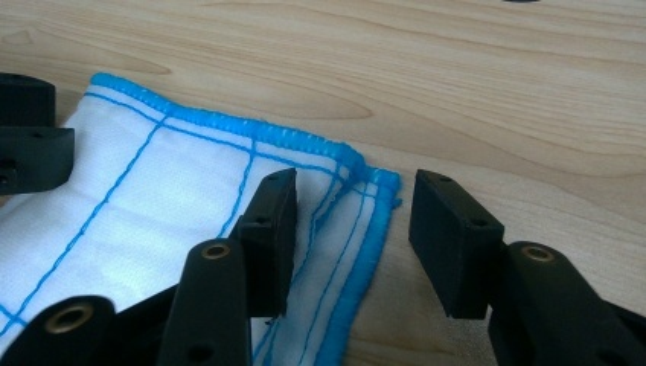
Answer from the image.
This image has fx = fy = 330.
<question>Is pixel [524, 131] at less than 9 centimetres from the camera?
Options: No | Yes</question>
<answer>No</answer>
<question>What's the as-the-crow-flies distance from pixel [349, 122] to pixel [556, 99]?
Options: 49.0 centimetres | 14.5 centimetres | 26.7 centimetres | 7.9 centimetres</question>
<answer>7.9 centimetres</answer>
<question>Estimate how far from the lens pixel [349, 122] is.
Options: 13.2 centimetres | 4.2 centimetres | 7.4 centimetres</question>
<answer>13.2 centimetres</answer>
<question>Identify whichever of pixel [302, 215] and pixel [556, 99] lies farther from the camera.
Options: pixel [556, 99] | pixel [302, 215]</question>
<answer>pixel [556, 99]</answer>
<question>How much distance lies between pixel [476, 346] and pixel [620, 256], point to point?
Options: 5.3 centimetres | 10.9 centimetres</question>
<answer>5.3 centimetres</answer>
